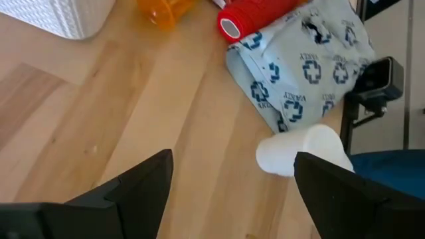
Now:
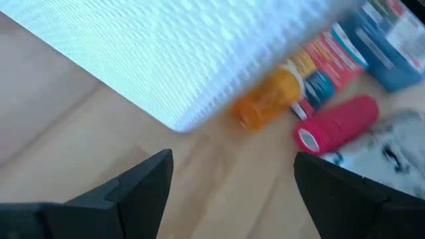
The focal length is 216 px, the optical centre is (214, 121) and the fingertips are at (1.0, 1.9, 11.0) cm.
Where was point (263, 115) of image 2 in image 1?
[176, 9]
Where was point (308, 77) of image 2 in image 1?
out of view
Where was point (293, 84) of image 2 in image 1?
out of view
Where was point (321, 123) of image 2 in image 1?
[240, 6]
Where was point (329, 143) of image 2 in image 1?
[248, 25]
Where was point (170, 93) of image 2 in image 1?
out of view
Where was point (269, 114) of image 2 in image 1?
[184, 7]
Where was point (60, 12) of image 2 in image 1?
out of view
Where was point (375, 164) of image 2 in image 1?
[296, 38]
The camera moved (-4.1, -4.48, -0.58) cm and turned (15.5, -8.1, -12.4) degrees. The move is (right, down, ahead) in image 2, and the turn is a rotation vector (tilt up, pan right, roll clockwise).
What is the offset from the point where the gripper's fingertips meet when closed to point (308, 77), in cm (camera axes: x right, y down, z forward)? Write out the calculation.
Same point in image 1: out of view, so can't triangulate
Depth by eye ≈ 25.4 cm
Right of the camera = (x - centre x) · depth / focal length = (308 - 214) · 25.4 / 216 = 11.1 cm
Down from the camera = (y - centre y) · depth / focal length = (77 - 121) · 25.4 / 216 = -5.2 cm
From the fingertips = (right, down, depth) - fingertips = (11.1, -5.2, 25.4) - (1.0, 1.9, 11.0) = (10.1, -7.1, 14.4) cm
If I closed now, would that point be between the fingertips? no
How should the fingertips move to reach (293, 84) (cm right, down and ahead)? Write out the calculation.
Same point in image 1: out of view, so can't triangulate
Depth by eye ≈ 22.0 cm
Right of the camera = (x - centre x) · depth / focal length = (293 - 214) · 22.0 / 216 = 8.0 cm
Down from the camera = (y - centre y) · depth / focal length = (84 - 121) · 22.0 / 216 = -3.8 cm
From the fingertips = (right, down, depth) - fingertips = (8.0, -3.8, 22.0) - (1.0, 1.9, 11.0) = (7.0, -5.7, 11.0) cm
If I closed now, would that point be between the fingertips? no
